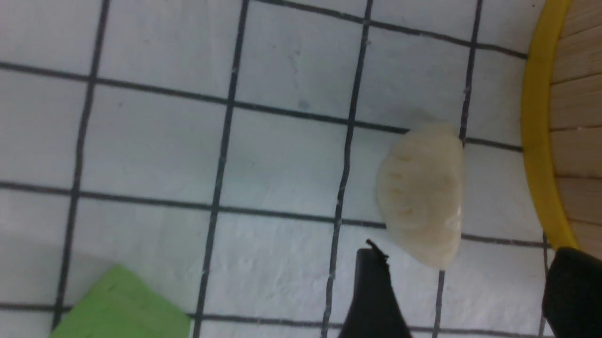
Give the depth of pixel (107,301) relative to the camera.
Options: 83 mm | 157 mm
157 mm
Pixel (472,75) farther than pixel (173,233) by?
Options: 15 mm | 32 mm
32 mm
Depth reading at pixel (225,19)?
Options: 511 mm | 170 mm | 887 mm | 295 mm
170 mm
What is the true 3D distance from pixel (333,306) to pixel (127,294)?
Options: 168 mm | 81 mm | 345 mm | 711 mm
81 mm
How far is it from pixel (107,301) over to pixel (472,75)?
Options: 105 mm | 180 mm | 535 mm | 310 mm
180 mm
